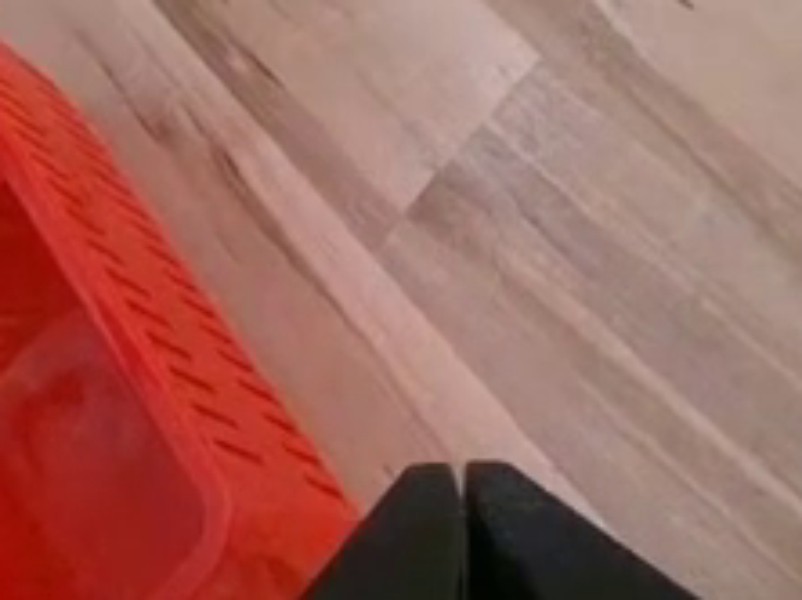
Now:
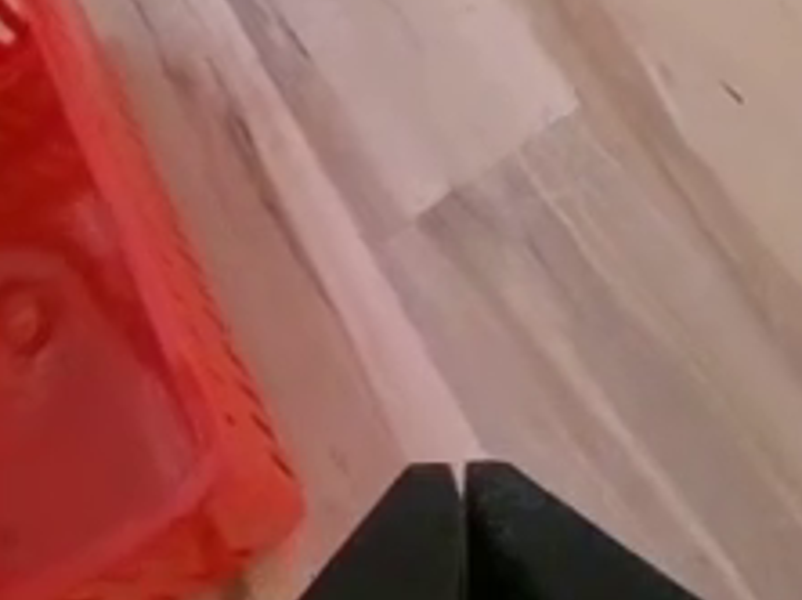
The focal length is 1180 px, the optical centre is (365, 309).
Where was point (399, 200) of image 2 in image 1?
[388, 196]
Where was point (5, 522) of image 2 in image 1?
[98, 595]
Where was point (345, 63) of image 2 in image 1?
[308, 73]
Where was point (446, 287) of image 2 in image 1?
[450, 272]
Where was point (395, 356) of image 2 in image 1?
[417, 352]
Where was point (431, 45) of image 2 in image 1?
[385, 34]
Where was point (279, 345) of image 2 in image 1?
[307, 366]
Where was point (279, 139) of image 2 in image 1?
[264, 164]
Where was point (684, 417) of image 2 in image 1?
[707, 348]
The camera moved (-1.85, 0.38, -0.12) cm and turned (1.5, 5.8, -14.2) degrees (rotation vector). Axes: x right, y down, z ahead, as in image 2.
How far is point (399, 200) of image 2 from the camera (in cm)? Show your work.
In image 1: (388, 196)
Lens distortion: small
Without the rotation = (388, 196) rotated by (-1.5, -5.8, 14.2) degrees = (293, 221)
Shift in x = 293 - 399 = -106 px
Pixels from centre = 293 - 365 = -72 px
Depth = (focal length × move right - pixels from centre × move ahead) / shift = (1180 × (-1.85) - (-72) × (-0.12)) / (-106) = (-2183 - 8.64) / (-106) = -2191.64 / (-106) = 20.7 cm
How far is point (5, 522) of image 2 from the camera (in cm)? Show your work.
In image 1: (98, 595)
Lens distortion: small
Without the rotation = (98, 595) rotated by (-1.5, -5.8, 14.2) degrees = (-101, 545)
Shift in x = -101 - 5 = -106 px
Pixels from centre = -101 - 365 = -466 px
Depth = (focal length × move right - pixels from centre × move ahead) / shift = (1180 × (-1.85) - (-466) × (-0.12)) / (-106) = (-2183 - 55.92) / (-106) = -2238.92 / (-106) = 21.1 cm
